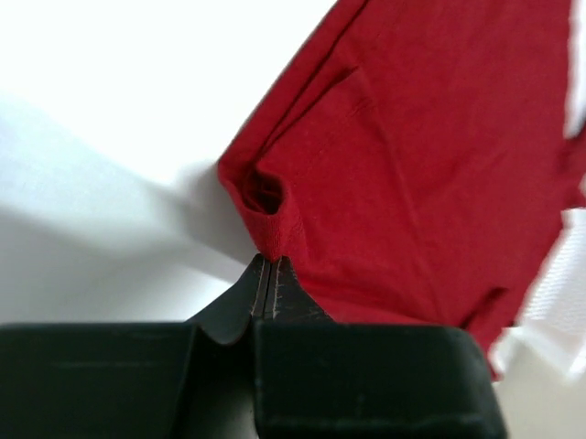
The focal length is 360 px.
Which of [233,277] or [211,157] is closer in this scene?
[211,157]

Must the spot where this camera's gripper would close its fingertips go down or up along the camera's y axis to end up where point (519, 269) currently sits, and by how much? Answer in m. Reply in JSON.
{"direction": "down", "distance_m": 0.037}

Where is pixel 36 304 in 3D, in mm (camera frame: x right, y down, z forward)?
(-95, 31, 135)

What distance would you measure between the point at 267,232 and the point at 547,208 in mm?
395

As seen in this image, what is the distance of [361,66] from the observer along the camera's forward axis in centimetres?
19.1

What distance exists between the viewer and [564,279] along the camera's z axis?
2.250ft

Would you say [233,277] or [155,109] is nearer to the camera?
[155,109]

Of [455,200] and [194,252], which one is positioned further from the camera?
[455,200]

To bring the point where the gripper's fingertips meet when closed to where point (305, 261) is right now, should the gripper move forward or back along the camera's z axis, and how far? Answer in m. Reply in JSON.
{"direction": "forward", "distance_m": 0.057}

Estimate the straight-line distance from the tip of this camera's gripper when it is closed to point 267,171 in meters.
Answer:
0.047

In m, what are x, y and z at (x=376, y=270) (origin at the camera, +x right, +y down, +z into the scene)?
(0.063, 0.033, 0.252)

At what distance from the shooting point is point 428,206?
0.893 feet

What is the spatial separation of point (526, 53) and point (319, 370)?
35.2 centimetres

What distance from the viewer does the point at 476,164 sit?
0.975 ft

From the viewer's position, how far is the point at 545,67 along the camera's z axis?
0.311 metres

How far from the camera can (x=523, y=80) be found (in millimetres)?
298

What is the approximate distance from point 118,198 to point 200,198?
0.035 m

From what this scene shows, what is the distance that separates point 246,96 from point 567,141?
15.84 inches

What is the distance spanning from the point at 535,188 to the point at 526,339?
0.468 m

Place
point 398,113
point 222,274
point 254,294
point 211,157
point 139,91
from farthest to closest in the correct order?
point 398,113 → point 222,274 → point 211,157 → point 139,91 → point 254,294

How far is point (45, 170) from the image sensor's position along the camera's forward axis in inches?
4.76

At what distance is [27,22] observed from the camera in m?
0.105

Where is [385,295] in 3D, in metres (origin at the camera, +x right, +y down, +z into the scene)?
(0.075, 0.055, 0.270)

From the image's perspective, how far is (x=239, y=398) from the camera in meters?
0.062

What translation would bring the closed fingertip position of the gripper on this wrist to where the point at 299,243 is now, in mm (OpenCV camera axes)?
(13, -5, 49)

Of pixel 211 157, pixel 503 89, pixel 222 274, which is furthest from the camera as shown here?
pixel 503 89

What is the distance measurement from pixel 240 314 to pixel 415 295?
0.795 ft
